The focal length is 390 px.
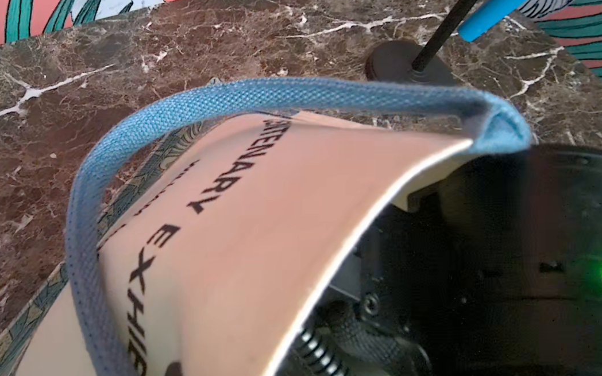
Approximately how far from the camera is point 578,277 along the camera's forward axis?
0.401 ft

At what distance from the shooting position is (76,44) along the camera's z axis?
0.423 meters

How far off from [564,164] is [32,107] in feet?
1.456

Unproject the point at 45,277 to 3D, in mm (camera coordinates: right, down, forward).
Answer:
(-227, 77, 306)

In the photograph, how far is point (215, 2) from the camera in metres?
0.536

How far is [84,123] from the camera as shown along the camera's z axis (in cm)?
38.2

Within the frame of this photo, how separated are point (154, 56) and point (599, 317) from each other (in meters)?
0.462

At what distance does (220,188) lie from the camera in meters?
0.116

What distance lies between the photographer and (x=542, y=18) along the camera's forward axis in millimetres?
781

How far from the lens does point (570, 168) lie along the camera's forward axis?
136 millimetres

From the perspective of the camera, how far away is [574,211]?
0.130 m

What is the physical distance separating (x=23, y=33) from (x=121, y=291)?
0.467 metres

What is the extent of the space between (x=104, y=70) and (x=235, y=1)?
0.740 feet

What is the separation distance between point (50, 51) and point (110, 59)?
0.074 m

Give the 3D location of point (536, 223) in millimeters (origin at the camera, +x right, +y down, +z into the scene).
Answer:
(62, 9, 128)

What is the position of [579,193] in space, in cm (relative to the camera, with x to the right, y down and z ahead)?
(7.4, 0.1, 13.3)

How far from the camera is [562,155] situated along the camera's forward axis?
0.453ft

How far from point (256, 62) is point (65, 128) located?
0.255 meters
